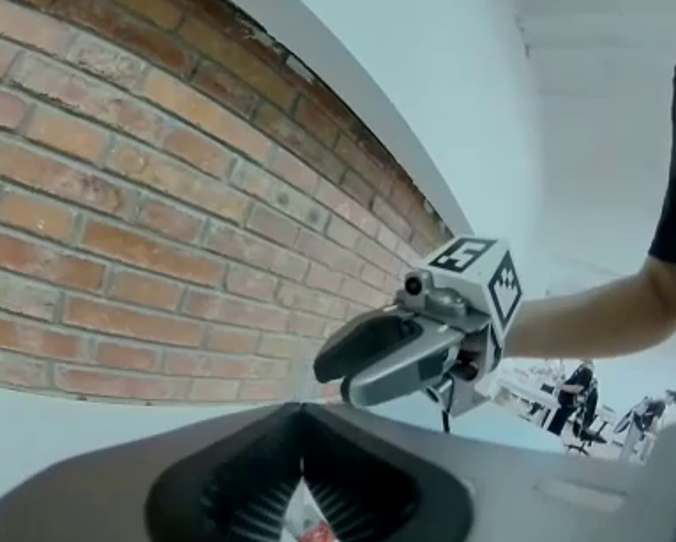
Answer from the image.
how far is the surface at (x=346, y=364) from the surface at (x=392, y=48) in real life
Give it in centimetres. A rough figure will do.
52 centimetres

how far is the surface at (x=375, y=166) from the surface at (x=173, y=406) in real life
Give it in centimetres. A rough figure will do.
71 centimetres

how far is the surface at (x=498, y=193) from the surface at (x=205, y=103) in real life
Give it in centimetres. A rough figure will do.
111 centimetres

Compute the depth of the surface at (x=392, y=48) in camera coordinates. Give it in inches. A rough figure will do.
16 inches

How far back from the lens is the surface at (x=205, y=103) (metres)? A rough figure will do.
0.34 metres

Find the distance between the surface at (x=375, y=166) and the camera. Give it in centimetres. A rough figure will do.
65 centimetres

